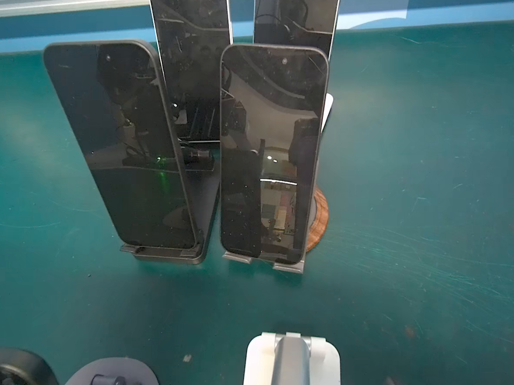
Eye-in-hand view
The phone near <272, 85> is roughly 0.069 m across.
